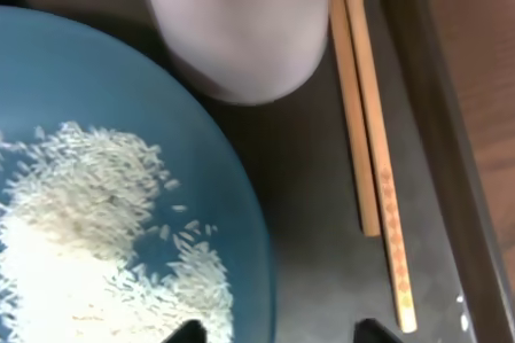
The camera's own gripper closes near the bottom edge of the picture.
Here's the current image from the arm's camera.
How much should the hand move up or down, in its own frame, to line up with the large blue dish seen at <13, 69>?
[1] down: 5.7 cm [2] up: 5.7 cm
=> 2
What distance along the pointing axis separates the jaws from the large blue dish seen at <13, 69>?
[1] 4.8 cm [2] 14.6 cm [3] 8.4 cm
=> 3
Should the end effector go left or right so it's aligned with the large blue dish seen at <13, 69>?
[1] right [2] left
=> 2
